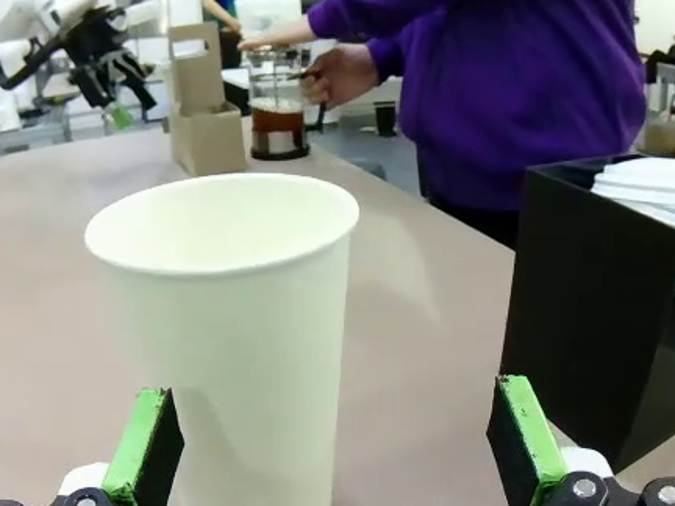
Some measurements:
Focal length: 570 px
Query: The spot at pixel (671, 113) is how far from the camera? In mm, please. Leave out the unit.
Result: 4090
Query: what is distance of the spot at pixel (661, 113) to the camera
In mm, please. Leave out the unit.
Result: 4206
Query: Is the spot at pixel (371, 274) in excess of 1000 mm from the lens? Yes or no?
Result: no
